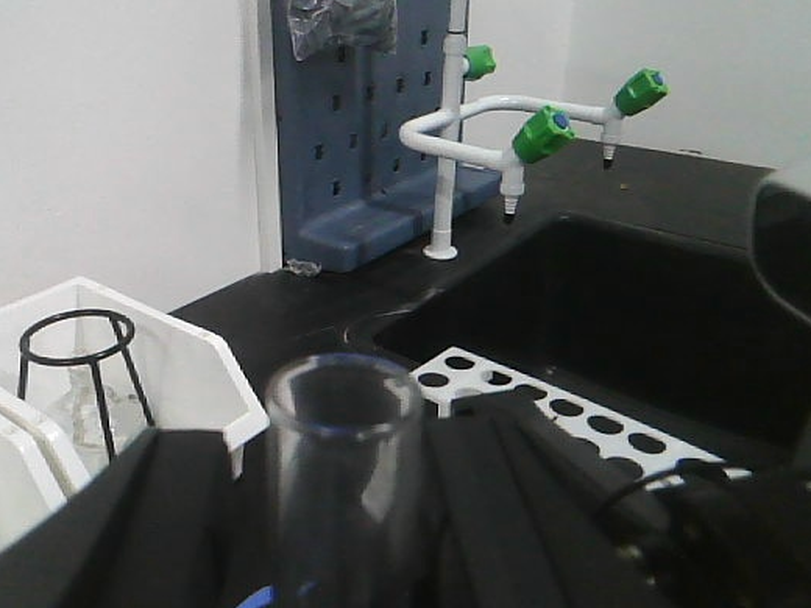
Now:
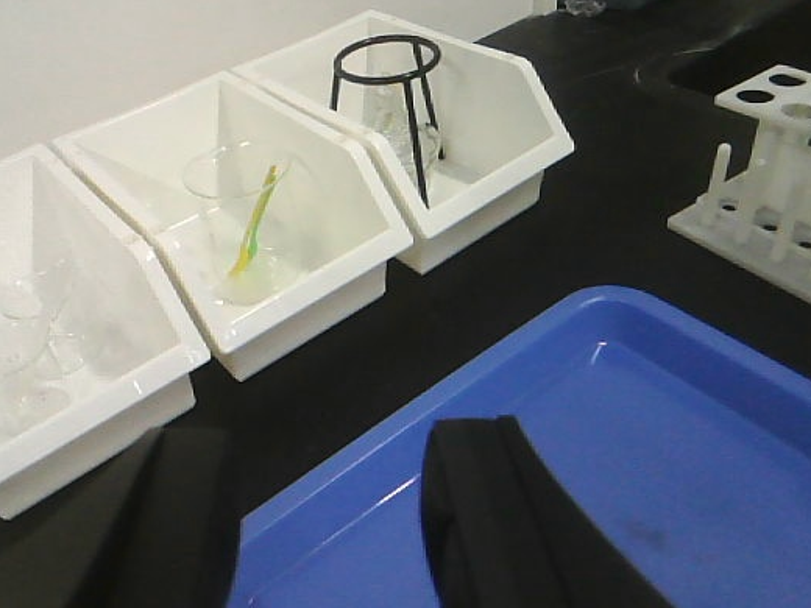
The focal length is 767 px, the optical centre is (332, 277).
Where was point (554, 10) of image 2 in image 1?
[279, 268]
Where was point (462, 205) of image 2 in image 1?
hidden
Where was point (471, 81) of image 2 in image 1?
[173, 353]
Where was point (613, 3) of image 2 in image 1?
[328, 266]
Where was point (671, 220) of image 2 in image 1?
[364, 491]
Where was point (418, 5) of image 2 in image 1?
[142, 266]
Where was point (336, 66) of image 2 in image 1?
[22, 345]
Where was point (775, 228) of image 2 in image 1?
hidden
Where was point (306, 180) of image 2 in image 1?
out of view
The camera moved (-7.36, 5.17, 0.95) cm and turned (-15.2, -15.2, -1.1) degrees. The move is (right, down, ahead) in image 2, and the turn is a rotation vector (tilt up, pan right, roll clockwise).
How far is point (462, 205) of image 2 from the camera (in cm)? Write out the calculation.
In image 1: hidden, so can't triangulate
Depth ≈ 54.1 cm
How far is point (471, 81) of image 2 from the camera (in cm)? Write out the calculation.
In image 1: (173, 353)
Lens distortion: small
Without the rotation = (173, 353) rotated by (15.2, 15.2, 1.1) degrees = (380, 146)
Parallax in x = 380 - 471 = -91 px
Pixels from centre = 380 - 332 = 48 px
Depth = (focal length · move right - pixels from centre · move ahead) / parallax = (767 · (-7.36) - 48 · 0.95) / (-91) = (-5645.12 - 45.6) / (-91) = -5690.72 / (-91) = 62.5 cm
